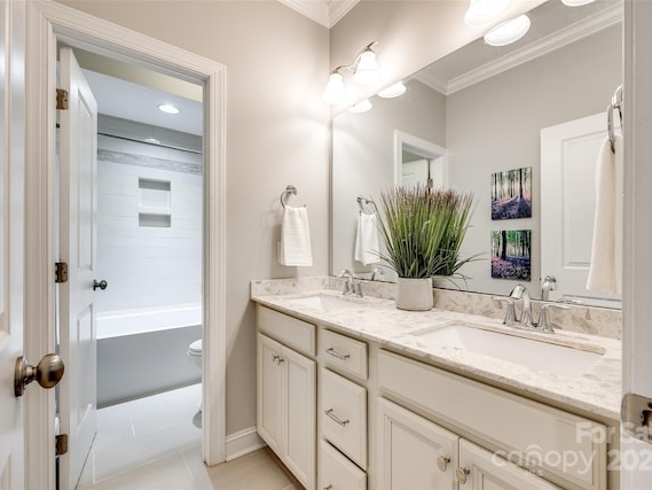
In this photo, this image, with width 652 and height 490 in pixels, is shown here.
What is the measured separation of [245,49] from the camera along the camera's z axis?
5.80 ft

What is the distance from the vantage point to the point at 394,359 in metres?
0.96

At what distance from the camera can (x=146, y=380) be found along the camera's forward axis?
93.5 inches

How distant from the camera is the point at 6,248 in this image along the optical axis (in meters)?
0.50

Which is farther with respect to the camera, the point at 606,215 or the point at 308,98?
the point at 308,98

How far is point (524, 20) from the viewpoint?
117 centimetres

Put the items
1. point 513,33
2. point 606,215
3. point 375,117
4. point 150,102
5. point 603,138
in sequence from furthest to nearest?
point 150,102 → point 375,117 → point 513,33 → point 603,138 → point 606,215

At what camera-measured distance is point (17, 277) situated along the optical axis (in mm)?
569

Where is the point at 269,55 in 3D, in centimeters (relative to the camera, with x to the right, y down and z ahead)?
(-33, -111, 185)

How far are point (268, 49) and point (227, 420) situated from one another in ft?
6.82

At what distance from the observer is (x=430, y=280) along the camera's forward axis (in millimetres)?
1391

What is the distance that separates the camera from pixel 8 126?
51cm

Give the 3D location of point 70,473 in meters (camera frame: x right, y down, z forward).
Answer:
(-1.10, 0.98, 1.37)

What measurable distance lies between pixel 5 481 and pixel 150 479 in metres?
1.33

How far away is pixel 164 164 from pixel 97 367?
6.98ft

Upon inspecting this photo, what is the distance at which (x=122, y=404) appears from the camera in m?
2.22

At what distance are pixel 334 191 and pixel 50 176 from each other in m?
1.41

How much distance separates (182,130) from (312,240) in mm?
2384

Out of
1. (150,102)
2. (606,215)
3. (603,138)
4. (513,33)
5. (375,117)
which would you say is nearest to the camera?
(606,215)

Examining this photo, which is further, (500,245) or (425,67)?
(425,67)

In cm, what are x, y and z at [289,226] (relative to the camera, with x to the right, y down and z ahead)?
(-21, -11, 184)

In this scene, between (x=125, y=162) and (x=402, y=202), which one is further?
(x=125, y=162)

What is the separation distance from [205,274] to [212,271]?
0.04 m
